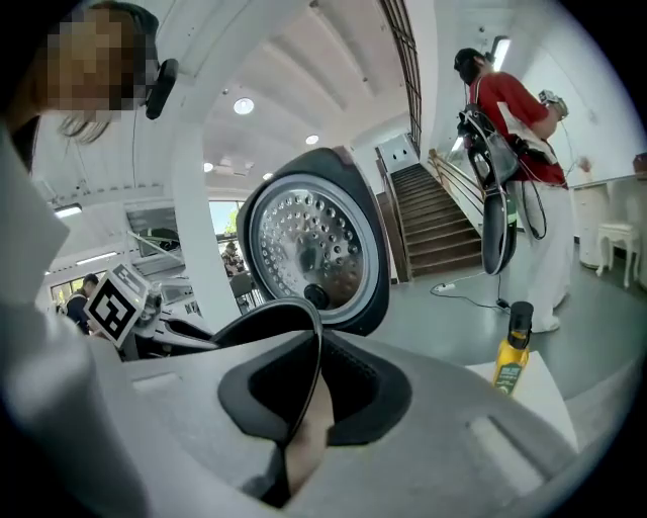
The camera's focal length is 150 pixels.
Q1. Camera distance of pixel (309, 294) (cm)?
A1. approx. 24.5 cm

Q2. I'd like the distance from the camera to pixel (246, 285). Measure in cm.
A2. approx. 284.4 cm

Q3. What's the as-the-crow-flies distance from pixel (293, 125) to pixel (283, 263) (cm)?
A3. approx. 650.3 cm

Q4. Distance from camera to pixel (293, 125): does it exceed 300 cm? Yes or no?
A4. yes

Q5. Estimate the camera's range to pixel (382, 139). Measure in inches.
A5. approx. 185.9 in

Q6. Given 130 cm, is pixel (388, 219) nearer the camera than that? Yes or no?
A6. no

